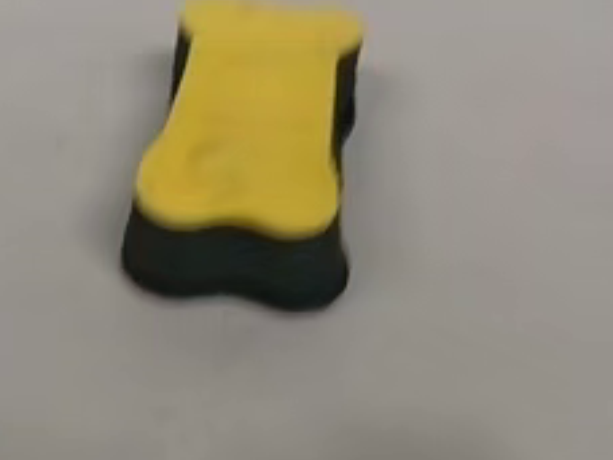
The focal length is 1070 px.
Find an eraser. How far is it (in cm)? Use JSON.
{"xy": [246, 149], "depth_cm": 17.3}
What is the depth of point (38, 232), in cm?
18.0
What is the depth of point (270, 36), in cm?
19.3
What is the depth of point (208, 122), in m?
0.18
